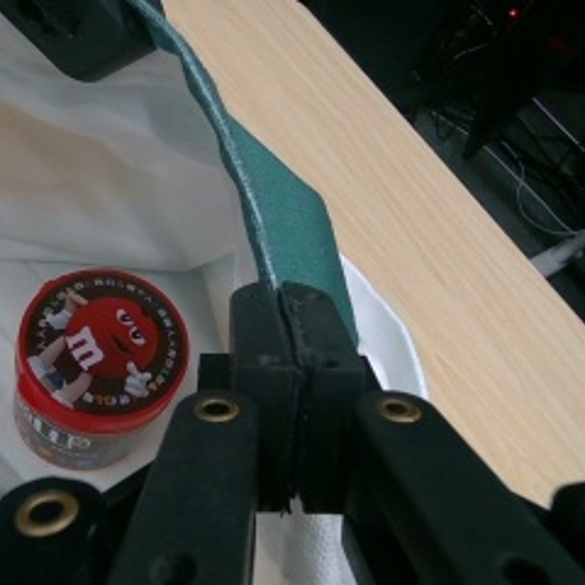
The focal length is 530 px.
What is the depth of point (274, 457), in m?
0.079
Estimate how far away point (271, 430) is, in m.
0.078
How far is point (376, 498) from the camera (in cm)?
6.3
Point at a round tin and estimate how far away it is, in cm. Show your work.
Pixel: (103, 335)
Edge pixels: (17, 365), (185, 373)
Span in the image = sqrt((185 - 17)**2 + (373 - 365)**2) = 168 px
Real span ~ 6.1 cm
Depth = focal length * real span / span in the image = 530 * 6.1 / 168 = 19.2 cm
